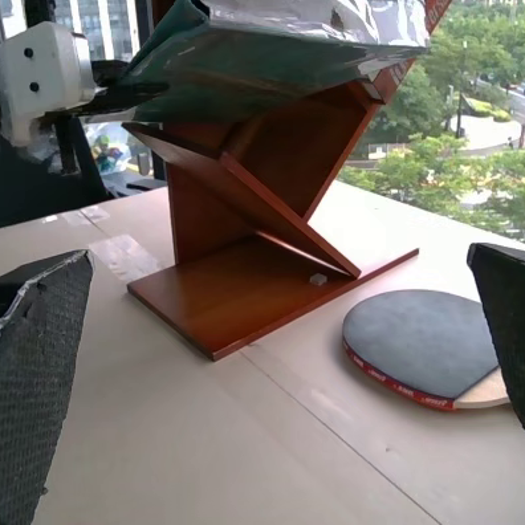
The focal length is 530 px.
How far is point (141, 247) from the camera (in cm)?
65.2
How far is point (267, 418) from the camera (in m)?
0.371
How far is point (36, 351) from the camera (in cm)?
7.5
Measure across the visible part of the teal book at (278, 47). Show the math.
Real span ≈ 16.4 cm
Edge pixels: (140, 51), (429, 43)
Apparent span = √((429 − 140)² + (51 − 43)²) = 289 px
